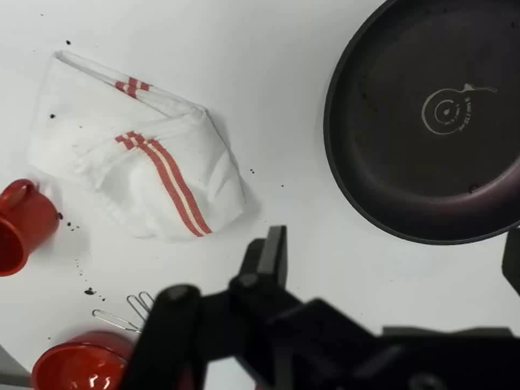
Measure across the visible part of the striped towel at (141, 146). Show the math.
True size ≈ 16.4 cm
Opposite edges: (112, 215), (165, 92)
Size in the image = √((165 - 112)² + (215 - 92)²) = 134 px
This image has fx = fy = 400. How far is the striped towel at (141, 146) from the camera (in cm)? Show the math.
Distance from the camera = focal length × true size / size in the image = 400 × 16.4 / 134 = 49.0 cm
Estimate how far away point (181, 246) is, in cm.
56.7
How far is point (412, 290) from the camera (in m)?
0.61
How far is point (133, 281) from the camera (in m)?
0.59
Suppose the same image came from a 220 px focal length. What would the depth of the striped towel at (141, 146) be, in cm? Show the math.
Distance from the camera = focal length × true size / size in the image = 220 × 16.4 / 134 = 26.9 cm
